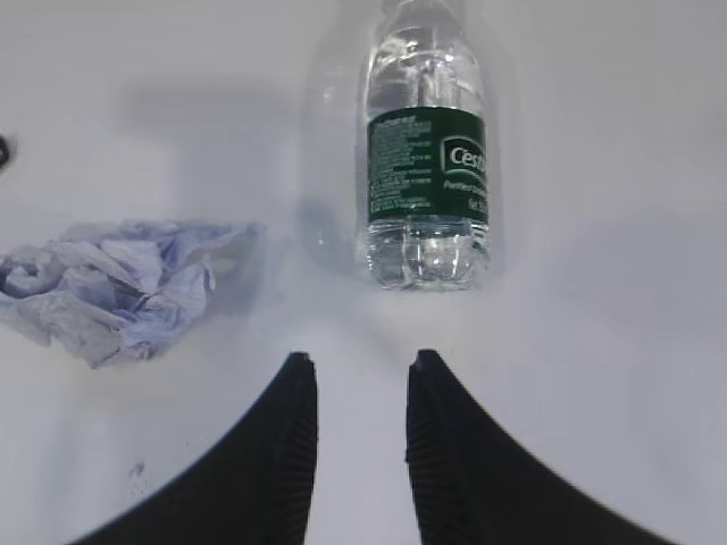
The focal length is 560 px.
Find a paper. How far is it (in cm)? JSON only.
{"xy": [108, 285], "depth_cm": 25.8}
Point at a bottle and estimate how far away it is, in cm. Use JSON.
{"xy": [431, 159], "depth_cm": 25.8}
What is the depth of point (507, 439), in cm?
8.2
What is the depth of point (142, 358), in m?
0.283
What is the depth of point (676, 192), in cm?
32.8
